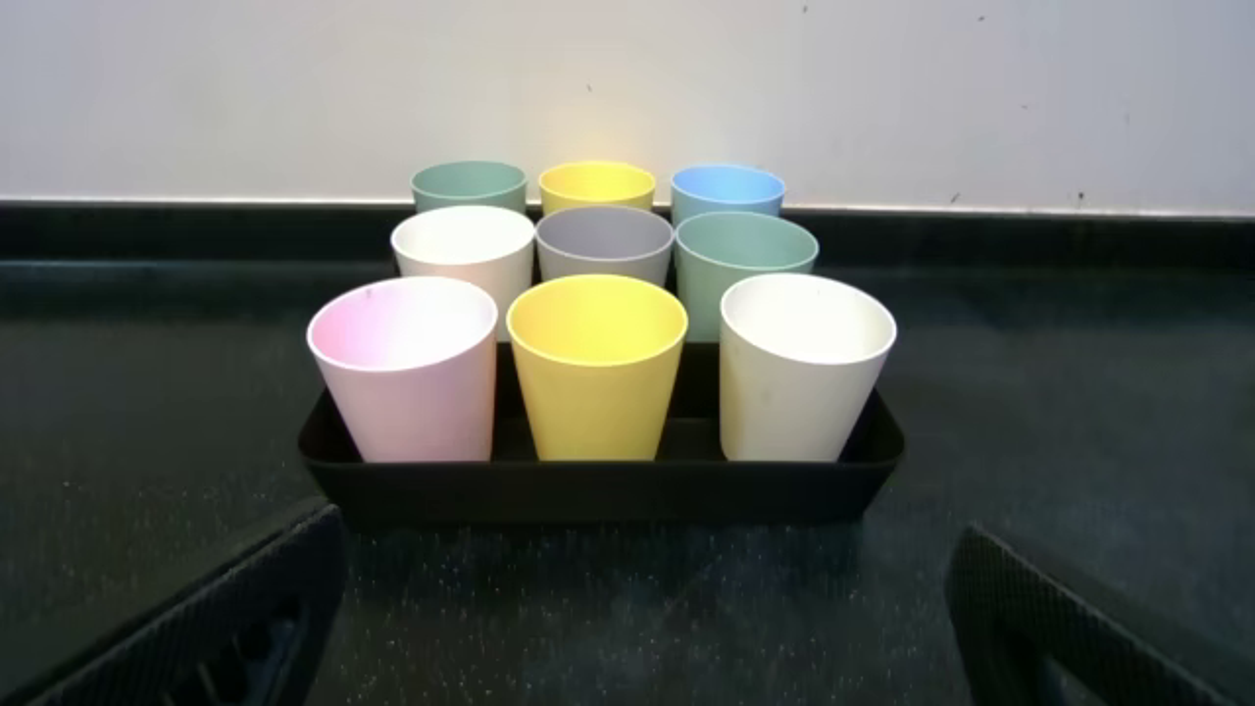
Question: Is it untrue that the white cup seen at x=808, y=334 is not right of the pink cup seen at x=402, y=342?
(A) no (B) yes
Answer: B

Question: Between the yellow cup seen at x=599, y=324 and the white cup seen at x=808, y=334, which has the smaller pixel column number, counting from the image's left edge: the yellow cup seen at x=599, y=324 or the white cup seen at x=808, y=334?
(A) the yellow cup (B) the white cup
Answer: A

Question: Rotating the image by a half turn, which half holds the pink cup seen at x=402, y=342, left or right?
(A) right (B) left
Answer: A

